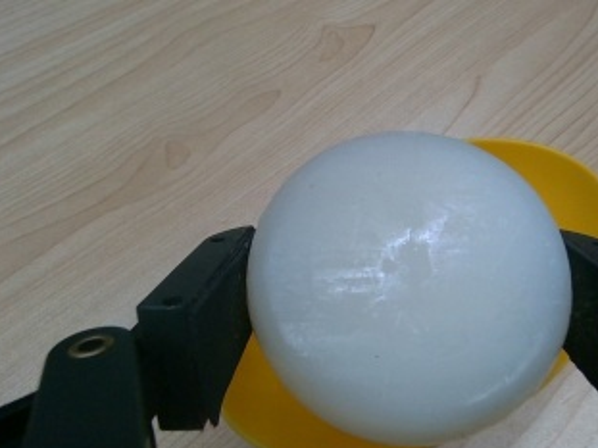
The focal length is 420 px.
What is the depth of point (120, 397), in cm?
5.3
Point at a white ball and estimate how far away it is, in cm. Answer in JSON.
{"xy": [408, 281], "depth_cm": 7.6}
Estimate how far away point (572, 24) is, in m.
0.236
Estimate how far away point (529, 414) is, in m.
0.154
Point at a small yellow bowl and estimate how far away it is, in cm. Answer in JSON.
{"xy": [268, 418], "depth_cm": 10.6}
